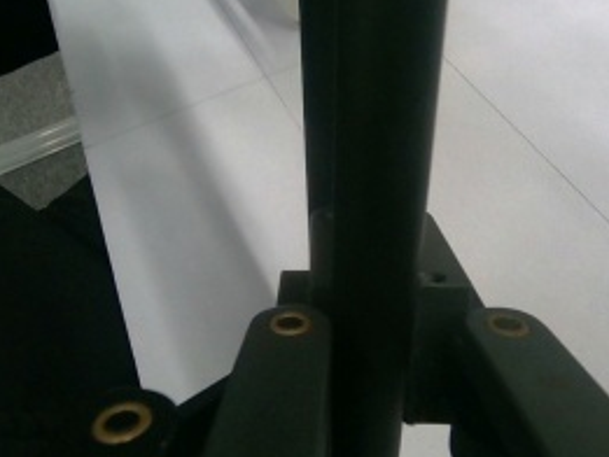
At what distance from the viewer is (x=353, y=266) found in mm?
72

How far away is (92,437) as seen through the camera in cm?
5.6

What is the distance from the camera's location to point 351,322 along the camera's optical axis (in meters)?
0.075

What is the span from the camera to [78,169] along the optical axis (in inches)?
47.53

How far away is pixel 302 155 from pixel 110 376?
0.445ft

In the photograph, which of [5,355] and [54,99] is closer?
[5,355]

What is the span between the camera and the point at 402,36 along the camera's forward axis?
5.8 centimetres

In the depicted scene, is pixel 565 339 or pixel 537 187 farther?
pixel 537 187

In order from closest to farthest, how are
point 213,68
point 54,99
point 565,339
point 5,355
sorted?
point 565,339 → point 5,355 → point 213,68 → point 54,99

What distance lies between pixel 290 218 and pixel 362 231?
0.552 ft

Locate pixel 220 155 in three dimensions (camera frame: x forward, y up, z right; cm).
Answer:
(26.4, 3.8, -4.3)

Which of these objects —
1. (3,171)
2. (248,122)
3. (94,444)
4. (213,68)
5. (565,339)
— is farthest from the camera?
(3,171)

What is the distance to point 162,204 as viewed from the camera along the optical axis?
0.827 ft

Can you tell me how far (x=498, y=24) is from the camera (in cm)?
28.9

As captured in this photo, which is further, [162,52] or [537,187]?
[162,52]

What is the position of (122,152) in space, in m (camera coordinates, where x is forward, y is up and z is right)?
(0.275, 0.041, -0.097)

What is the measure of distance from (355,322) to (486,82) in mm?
230

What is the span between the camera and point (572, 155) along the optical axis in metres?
0.233

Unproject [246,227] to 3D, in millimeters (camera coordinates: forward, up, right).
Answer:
(238, 1, -27)

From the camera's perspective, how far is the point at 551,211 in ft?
0.718

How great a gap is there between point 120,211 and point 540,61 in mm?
234

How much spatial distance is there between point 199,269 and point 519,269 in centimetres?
13.7
